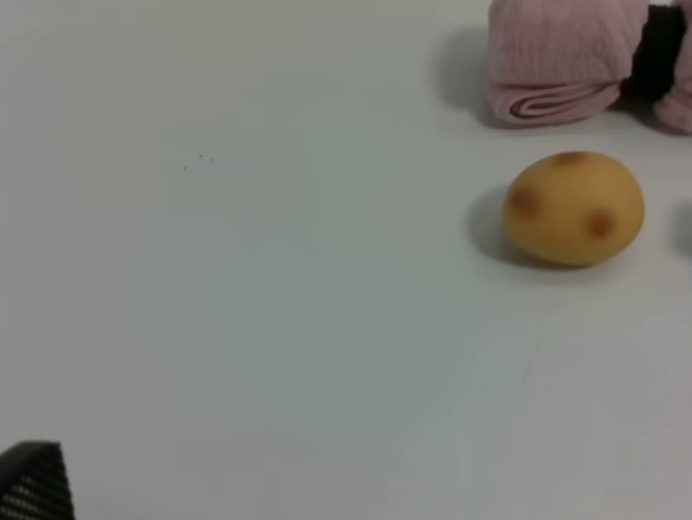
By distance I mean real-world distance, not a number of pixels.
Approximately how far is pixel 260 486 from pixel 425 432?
85mm

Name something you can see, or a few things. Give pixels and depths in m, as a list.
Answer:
- towel [627, 49]: 0.489 m
- potato [574, 206]: 0.431 m

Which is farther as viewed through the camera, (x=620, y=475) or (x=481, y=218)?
(x=481, y=218)

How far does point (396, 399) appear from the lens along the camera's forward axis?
1.350ft

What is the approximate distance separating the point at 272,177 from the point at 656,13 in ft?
0.846

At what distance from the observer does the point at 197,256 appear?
0.478m

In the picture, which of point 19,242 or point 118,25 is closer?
point 19,242

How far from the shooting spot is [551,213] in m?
0.435

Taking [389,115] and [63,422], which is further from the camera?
[389,115]

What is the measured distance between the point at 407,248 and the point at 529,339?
0.092 metres

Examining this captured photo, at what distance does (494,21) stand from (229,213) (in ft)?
0.696

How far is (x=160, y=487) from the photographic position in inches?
15.14

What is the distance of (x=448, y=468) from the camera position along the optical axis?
0.386m

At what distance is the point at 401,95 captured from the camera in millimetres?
568

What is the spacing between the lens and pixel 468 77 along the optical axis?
577 mm

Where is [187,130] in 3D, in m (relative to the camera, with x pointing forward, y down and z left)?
(0.549, -0.087, 0.107)

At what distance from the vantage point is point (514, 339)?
0.433 metres

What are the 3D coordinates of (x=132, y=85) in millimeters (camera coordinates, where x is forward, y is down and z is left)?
(582, -123, 152)
